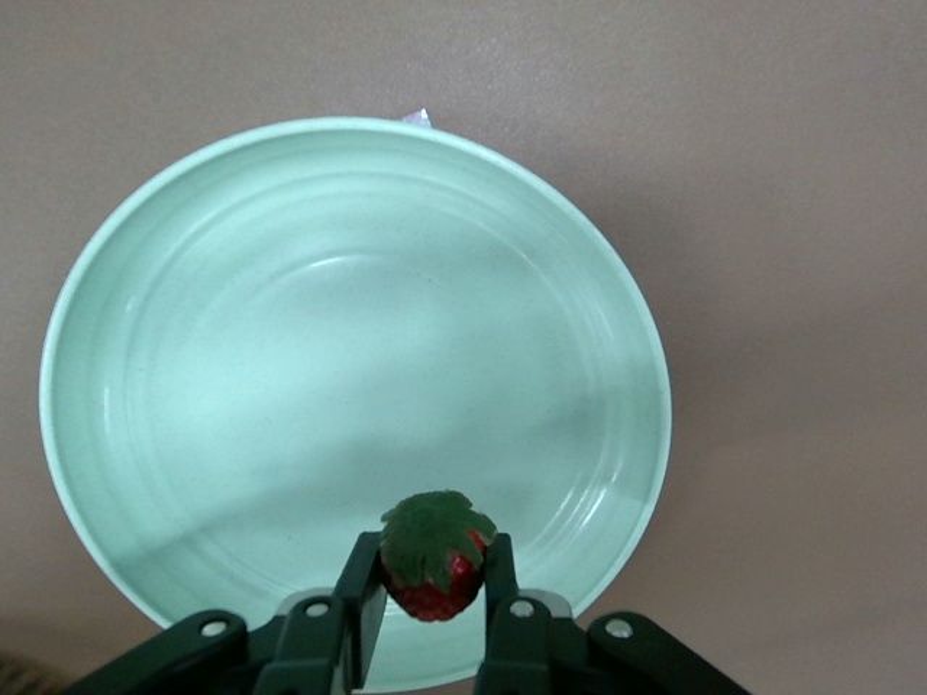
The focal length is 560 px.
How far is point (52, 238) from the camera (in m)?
0.18
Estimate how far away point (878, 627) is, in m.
0.24
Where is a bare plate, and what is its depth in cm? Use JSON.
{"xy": [290, 333], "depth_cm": 18.9}
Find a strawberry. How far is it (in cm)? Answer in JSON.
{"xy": [435, 568], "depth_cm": 14.0}
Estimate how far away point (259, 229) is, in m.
0.17
